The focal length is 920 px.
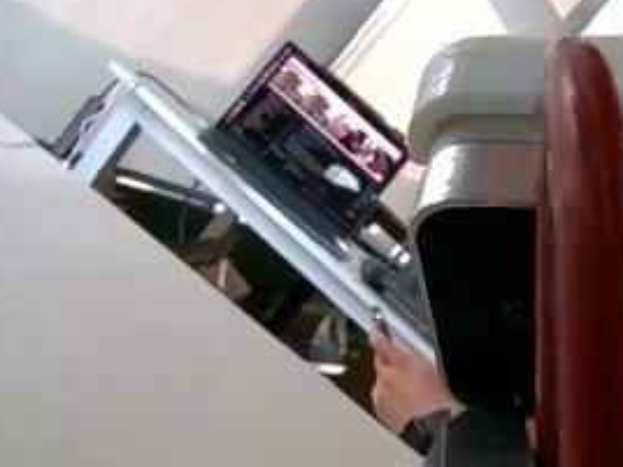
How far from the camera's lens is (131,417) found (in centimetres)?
37.2

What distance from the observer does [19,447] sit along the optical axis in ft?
0.994

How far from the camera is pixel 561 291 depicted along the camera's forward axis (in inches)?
2.38

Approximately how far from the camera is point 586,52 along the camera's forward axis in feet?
0.249

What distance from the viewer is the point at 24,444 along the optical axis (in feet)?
1.005

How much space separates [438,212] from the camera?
9.3cm
